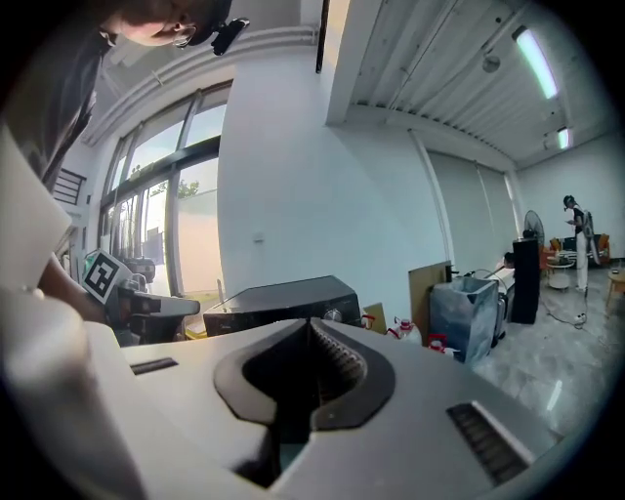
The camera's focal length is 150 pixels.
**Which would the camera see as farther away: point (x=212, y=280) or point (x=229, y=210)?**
Of the two, point (x=212, y=280) and point (x=229, y=210), the farther is point (x=212, y=280).

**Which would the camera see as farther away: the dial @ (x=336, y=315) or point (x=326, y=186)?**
Of the two, the dial @ (x=336, y=315) and point (x=326, y=186), the farther is point (x=326, y=186).

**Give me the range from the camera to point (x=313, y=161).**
From the viewpoint of this photo, point (x=313, y=161) is 4 ft away.

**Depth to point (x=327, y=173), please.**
The range from the camera to point (x=327, y=173) is 4 ft.

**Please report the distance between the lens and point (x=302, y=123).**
The picture puts point (x=302, y=123) at a depth of 4 ft.

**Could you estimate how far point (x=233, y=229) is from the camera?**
From the lens, point (x=233, y=229) is about 4 ft away.

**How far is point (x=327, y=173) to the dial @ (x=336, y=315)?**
The 3D distance between point (x=327, y=173) and the dial @ (x=336, y=315) comes to 4 ft.

